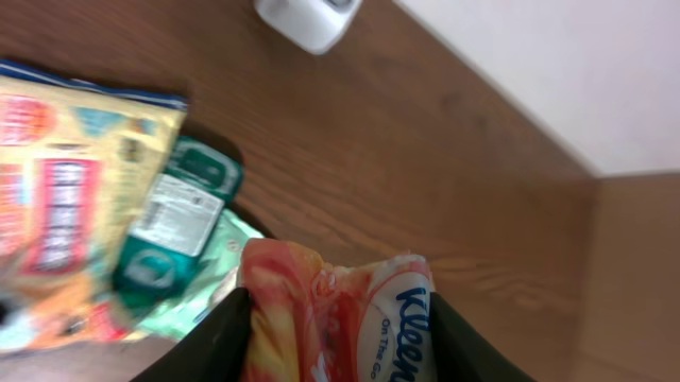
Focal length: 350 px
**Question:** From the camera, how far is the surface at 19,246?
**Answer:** 0.242 m

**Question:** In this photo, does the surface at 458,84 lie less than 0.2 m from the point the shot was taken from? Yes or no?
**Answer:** No

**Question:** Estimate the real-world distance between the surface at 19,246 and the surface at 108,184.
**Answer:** 0.072 m

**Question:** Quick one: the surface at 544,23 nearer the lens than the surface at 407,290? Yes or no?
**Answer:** No

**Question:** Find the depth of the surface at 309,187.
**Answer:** 0.408 m

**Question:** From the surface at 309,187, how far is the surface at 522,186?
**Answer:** 0.441 m

